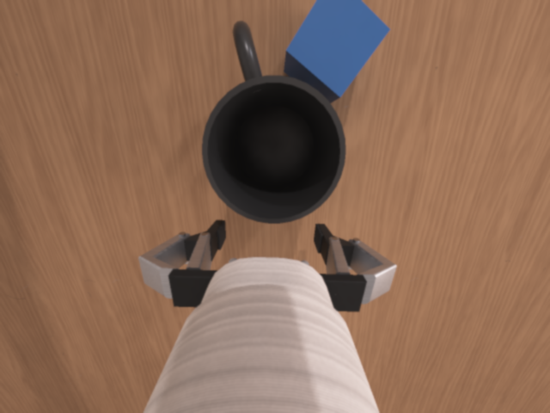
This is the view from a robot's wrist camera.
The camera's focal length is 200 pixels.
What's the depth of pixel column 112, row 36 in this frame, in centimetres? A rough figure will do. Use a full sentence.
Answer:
The distance from the camera to pixel column 112, row 36 is 16 centimeters.
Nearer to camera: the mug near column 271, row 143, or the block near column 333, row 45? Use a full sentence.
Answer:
Between the block near column 333, row 45 and the mug near column 271, row 143, the nearer to the camera turns out to be the block.
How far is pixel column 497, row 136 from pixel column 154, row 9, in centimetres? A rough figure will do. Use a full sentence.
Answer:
distance from pixel column 497, row 136 to pixel column 154, row 9 is roughly 31 centimeters
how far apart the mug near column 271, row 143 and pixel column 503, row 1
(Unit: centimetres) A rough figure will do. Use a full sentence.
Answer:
As the crow flies, the mug near column 271, row 143 to pixel column 503, row 1 is 20 centimeters.
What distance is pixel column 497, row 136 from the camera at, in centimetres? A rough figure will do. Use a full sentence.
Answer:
The range from the camera to pixel column 497, row 136 is 18 centimeters.
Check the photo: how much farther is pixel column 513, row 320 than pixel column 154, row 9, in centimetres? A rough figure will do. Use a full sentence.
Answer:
The distance from the camera to pixel column 513, row 320 exceeds that to pixel column 154, row 9 by 10 centimeters.
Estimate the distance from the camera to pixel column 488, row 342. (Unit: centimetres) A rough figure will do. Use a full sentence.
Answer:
The camera sees pixel column 488, row 342 at a depth of 27 centimeters.
